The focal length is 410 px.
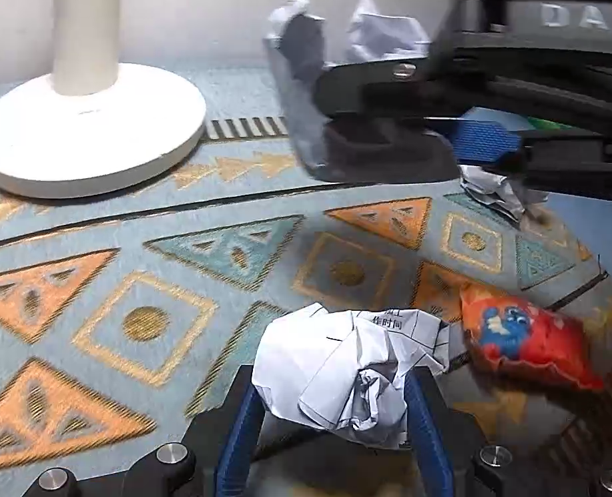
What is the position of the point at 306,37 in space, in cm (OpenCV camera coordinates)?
(-0.1, -7.0, 12.4)

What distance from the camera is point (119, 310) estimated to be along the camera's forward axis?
154 mm

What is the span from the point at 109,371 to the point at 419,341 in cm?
11.1

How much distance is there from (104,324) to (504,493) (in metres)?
0.15

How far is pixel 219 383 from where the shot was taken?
144 mm

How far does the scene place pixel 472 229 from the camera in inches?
10.09

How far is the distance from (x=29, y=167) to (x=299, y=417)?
0.612ft

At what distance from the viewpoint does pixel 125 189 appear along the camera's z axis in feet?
0.67

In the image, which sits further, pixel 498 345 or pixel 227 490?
pixel 498 345

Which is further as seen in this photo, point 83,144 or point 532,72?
point 83,144

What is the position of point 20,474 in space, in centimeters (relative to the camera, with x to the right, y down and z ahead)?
(-9.8, 7.3, 9.7)

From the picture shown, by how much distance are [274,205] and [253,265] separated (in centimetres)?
4.7

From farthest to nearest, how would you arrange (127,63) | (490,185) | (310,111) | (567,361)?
(127,63) > (490,185) > (567,361) > (310,111)

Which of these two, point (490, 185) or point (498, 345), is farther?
point (490, 185)

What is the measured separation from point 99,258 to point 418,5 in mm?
410

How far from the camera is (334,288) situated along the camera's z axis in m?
0.19

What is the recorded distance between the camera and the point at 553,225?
0.968 feet

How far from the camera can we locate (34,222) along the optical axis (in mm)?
174

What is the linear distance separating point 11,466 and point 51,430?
0.02 meters

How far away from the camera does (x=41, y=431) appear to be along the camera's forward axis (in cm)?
11.1

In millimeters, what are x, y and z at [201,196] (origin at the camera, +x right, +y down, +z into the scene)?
(-56, -28, 215)

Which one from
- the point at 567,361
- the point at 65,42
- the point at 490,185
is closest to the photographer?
the point at 567,361

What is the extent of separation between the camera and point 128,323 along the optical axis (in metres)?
0.15
